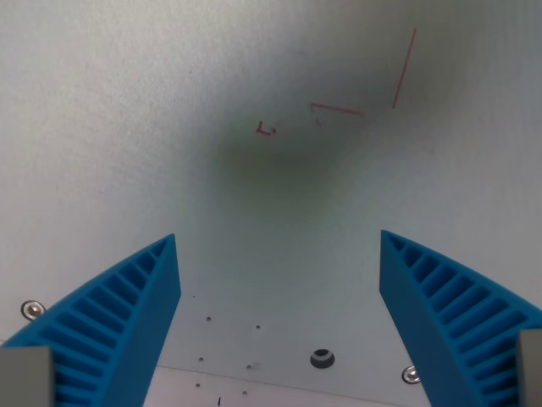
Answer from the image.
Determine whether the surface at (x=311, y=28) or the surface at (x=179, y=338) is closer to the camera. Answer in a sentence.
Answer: Looking at the surface at (x=311, y=28) and the surface at (x=179, y=338), what sits nearer the lens is the surface at (x=311, y=28).
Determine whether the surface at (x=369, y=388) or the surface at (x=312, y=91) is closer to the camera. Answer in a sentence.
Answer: Looking at the surface at (x=369, y=388) and the surface at (x=312, y=91), what sits nearer the lens is the surface at (x=312, y=91).
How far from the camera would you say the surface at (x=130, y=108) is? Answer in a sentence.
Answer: The z-distance from the camera to the surface at (x=130, y=108) is 30.3cm.
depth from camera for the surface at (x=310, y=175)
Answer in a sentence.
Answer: From the lens, the surface at (x=310, y=175) is about 32.0cm away.
